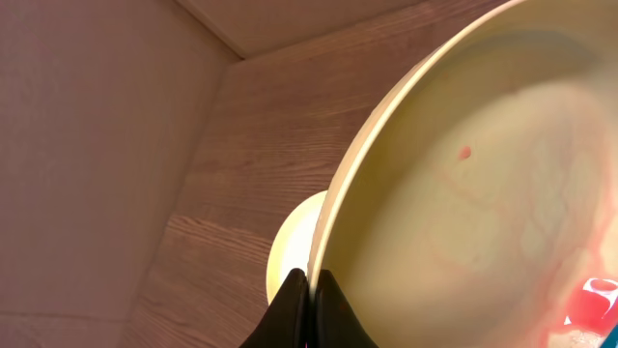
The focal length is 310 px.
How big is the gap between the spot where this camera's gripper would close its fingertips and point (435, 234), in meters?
0.063

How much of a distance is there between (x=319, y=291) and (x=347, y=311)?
0.013m

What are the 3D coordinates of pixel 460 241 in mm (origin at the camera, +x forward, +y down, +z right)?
(134, 28, 64)

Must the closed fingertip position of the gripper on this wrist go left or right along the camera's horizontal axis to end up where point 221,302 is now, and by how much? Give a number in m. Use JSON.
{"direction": "left", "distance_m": 0.133}

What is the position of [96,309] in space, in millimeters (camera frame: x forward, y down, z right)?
(572, 248, -395)

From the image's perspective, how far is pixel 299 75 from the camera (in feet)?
1.870

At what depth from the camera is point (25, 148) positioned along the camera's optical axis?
49.1cm

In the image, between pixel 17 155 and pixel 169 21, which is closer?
pixel 17 155

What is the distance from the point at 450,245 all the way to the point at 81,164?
621 millimetres

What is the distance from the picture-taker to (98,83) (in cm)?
55.7

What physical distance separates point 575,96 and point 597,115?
1.7cm

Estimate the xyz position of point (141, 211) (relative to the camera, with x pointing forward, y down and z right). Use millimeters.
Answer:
(622, 72, -337)

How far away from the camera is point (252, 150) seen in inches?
22.53

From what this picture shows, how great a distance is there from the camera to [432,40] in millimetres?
415

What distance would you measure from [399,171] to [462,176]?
0.030 metres

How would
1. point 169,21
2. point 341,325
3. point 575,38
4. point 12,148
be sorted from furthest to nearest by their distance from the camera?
point 169,21
point 12,148
point 575,38
point 341,325

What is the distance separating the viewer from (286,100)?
56.6cm

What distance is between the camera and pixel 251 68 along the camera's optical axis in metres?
0.693

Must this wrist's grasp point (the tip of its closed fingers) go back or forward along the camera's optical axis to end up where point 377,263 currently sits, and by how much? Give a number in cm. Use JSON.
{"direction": "forward", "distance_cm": 2.5}

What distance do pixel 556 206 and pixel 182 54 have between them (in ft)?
2.315

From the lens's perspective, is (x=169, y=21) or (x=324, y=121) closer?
(x=324, y=121)

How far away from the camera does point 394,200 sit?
0.118 m

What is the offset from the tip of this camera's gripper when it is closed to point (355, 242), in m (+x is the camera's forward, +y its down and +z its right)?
(0.017, -0.010, 0.017)

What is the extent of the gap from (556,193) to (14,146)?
2.190ft

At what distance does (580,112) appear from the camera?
13.6 centimetres

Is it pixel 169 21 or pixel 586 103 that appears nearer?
pixel 586 103

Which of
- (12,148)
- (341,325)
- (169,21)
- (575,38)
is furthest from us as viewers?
(169,21)
